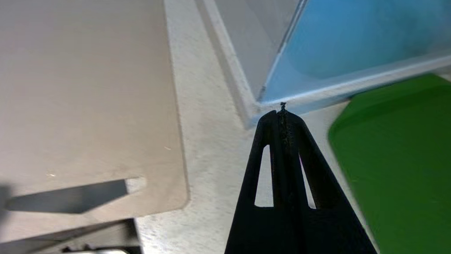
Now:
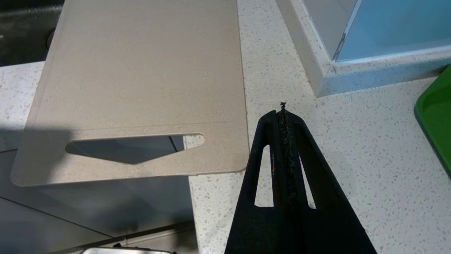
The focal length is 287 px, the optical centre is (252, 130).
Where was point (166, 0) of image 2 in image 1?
[92, 30]
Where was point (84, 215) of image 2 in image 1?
hidden
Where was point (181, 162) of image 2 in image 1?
[125, 206]
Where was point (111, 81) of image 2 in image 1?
[45, 128]
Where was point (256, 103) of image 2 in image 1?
[191, 141]
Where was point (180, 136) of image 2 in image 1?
[122, 180]
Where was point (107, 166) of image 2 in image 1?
[53, 218]
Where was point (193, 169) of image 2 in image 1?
[138, 211]
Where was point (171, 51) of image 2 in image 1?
[104, 90]
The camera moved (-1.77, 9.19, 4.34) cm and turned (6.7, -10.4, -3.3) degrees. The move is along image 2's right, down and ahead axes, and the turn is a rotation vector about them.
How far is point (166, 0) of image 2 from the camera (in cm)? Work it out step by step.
In image 1: (92, 30)
Lens distortion: small
Without the rotation = (92, 30) rotated by (-6.7, 10.4, 3.3) degrees = (163, 66)
Shift in y = 66 − 0 = 66 px
Pixels from centre = 66 − 130 = -64 px
Depth = (focal length × move down − pixels from centre × move ahead) / shift = (287 × 9.19 − (-64) × 4.34) / 66 = (2637.53 − (-277.76)) / 66 = 2915.29 / 66 = 44.2 cm
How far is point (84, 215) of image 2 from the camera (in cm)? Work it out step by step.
In image 1: hidden, so can't triangulate
Depth by eye ≈ 73.5 cm
